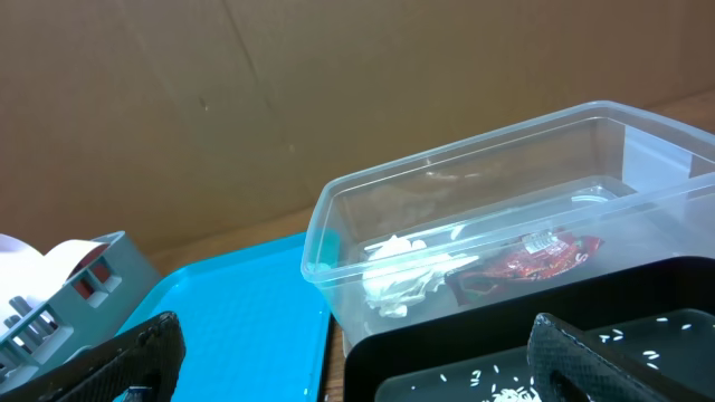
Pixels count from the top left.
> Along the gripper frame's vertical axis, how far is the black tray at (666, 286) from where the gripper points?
3.6 in down
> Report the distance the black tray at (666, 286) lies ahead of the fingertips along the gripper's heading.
Around 5.4 in
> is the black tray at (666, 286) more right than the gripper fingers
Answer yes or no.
Yes
